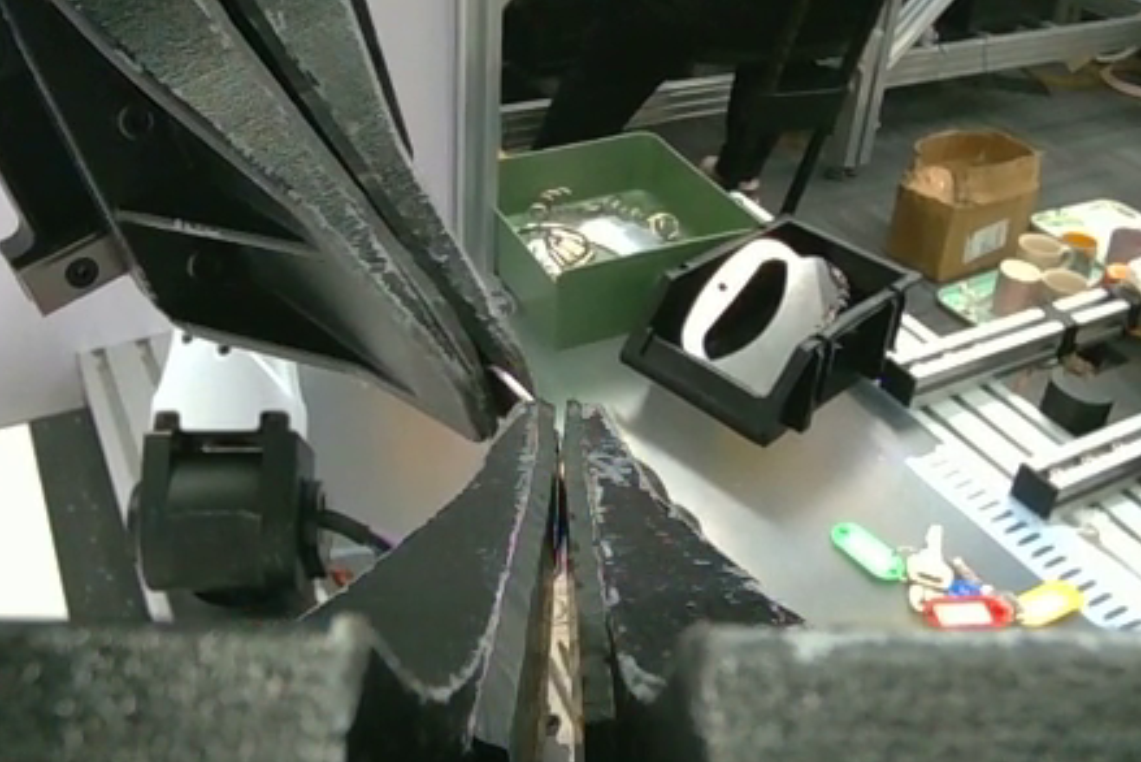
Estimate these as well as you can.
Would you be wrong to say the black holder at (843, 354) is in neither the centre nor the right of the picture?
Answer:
yes
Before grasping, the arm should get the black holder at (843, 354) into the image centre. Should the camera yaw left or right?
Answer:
right
